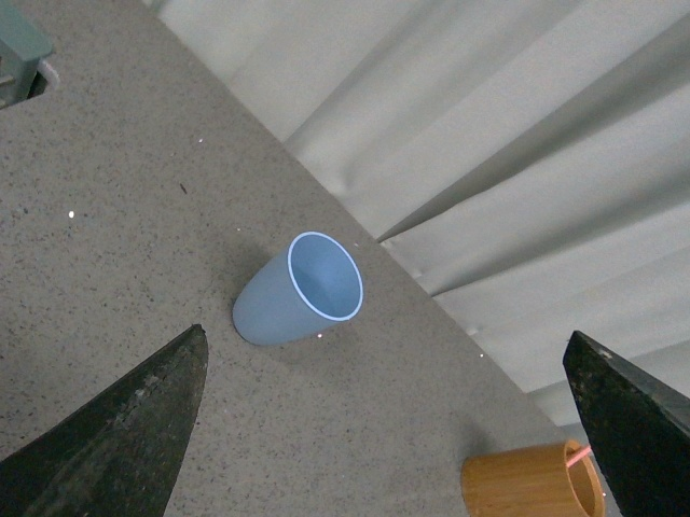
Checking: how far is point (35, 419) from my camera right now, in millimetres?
Looks like 258 mm.

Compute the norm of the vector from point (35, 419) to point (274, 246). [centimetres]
Estimated: 26 cm.

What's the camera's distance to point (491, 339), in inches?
I'd estimate 27 in.

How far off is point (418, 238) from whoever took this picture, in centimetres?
Around 60 cm.

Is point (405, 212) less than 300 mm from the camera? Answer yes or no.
no

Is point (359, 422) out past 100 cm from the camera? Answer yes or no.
no

